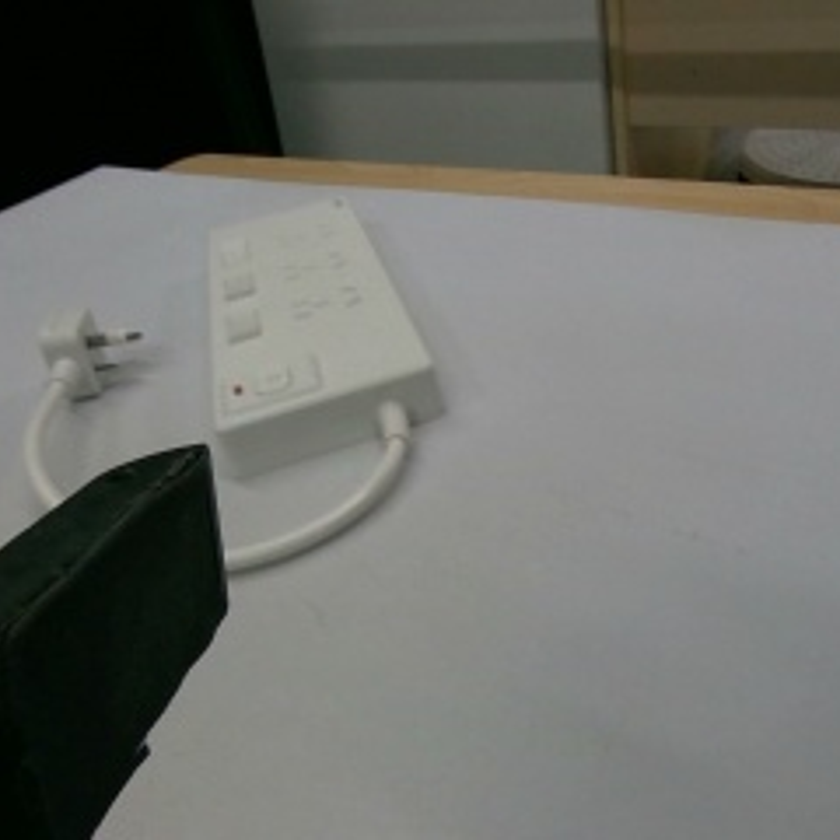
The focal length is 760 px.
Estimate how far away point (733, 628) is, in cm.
20.8
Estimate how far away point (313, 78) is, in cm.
178.8
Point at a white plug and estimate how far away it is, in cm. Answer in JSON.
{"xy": [71, 337], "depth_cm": 33.9}
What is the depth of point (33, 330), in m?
0.428
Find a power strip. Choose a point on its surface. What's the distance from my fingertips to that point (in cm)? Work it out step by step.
Where the fingertips would meet: at (569, 463), depth ≈ 11.2 cm
Power strip: at (316, 344), depth ≈ 31.7 cm
Forward = object depth - fingertip depth = 31.7 - 11.2 = 20.5 cm
Right of the fingertips ≈ -8.9 cm
Down from the fingertips ≈ -3.8 cm
Distance = sqrt(forward^2 + right^2 + down^2) = sqrt(20.5^2 + (-8.9)^2 + (-3.8)^2) = 22.7 cm
